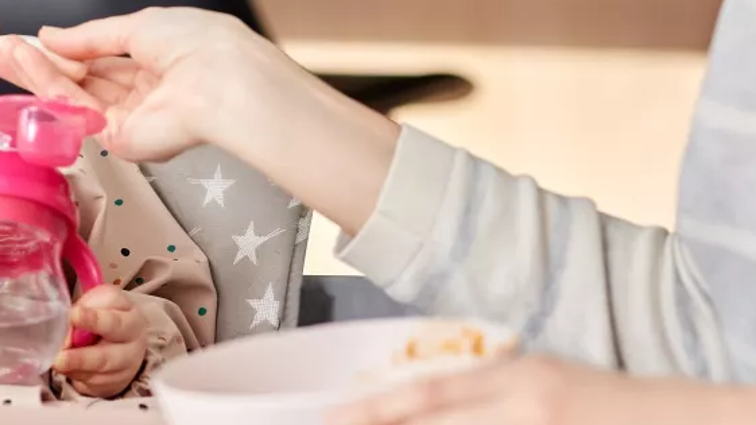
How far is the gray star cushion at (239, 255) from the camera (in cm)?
185.2
